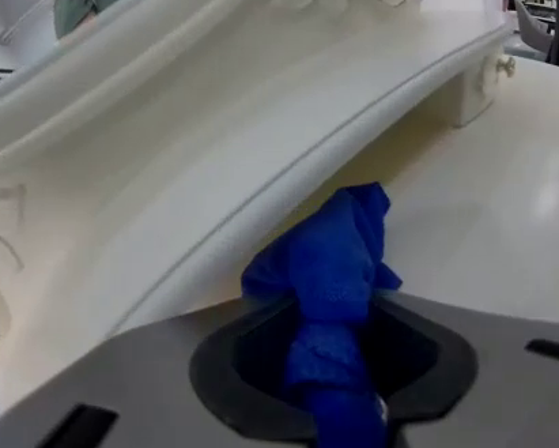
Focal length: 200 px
(1) what's the real distance the blue cloth located at (332, 245) to the spot at (274, 252)
Solution: Straight line: 3.1 centimeters.
(2) Are the camera and the spot at (513, 130) separated by more than 6 centimeters? Reply YES or NO.
Solution: YES
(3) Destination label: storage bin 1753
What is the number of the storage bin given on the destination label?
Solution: The storage bin number is 1753.
(4) What distance separates the spot at (290, 297) from the spot at (437, 300)?
Solution: Just about 8.1 centimeters.
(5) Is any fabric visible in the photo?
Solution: Yes, it is.
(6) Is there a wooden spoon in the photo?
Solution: No, there is no wooden spoon in view.
(7) Give the depth of the spot at (437, 300) relative to the camera.
Solution: 9.2 centimeters from the camera.
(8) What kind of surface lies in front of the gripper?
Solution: A smooth, pale surface
